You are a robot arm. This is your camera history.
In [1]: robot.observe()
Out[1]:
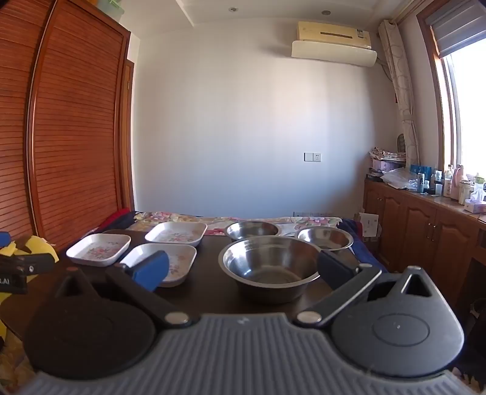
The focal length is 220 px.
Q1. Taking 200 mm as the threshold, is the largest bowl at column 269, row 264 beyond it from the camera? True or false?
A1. true

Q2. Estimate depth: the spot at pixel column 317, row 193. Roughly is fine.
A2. 2163 mm

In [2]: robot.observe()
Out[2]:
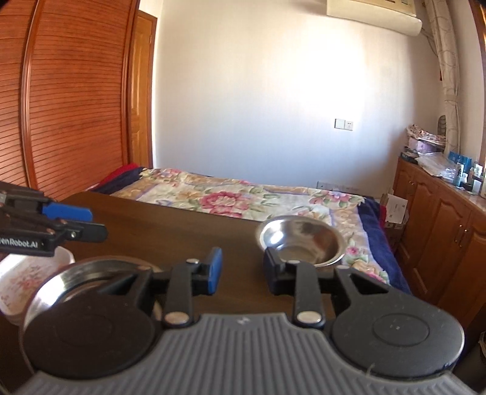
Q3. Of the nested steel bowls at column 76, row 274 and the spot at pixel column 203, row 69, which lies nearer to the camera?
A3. the nested steel bowls at column 76, row 274

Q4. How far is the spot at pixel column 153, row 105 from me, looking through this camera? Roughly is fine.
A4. 2108 mm

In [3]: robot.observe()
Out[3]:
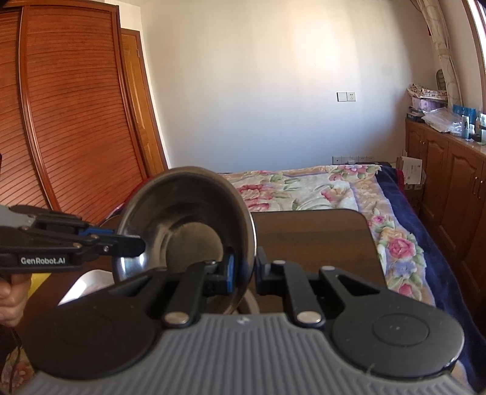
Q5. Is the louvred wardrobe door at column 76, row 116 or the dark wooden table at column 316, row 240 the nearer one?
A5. the dark wooden table

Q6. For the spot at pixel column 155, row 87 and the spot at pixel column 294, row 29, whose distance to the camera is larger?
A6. the spot at pixel column 155, row 87

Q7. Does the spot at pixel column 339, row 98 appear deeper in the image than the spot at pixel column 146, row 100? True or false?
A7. false

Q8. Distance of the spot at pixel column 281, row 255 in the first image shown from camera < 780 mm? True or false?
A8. true

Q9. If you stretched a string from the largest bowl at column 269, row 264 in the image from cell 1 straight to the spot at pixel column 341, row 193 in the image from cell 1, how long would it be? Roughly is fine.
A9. 1972 mm

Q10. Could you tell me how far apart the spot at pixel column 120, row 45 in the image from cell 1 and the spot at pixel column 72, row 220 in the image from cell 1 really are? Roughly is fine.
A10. 1153 mm

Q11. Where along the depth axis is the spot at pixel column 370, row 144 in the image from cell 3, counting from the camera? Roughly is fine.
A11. 1759 mm

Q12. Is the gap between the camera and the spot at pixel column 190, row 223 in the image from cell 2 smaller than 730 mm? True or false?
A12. true

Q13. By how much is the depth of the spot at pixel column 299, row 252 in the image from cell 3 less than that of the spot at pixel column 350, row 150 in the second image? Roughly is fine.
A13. 1444 mm

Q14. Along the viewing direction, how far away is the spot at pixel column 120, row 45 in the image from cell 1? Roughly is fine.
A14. 1073 mm

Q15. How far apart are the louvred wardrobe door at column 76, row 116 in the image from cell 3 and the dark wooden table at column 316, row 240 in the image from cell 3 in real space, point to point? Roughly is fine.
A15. 1178 mm

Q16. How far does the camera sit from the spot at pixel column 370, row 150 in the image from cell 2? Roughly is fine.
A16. 1729 mm

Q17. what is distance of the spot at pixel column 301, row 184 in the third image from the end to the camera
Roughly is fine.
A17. 2165 mm

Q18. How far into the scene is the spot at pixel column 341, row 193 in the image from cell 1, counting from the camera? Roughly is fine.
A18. 2136 mm

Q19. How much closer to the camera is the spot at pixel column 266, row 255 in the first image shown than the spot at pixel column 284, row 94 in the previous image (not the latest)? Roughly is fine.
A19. 1369 mm

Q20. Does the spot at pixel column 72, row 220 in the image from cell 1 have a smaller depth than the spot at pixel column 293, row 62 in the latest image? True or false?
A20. true

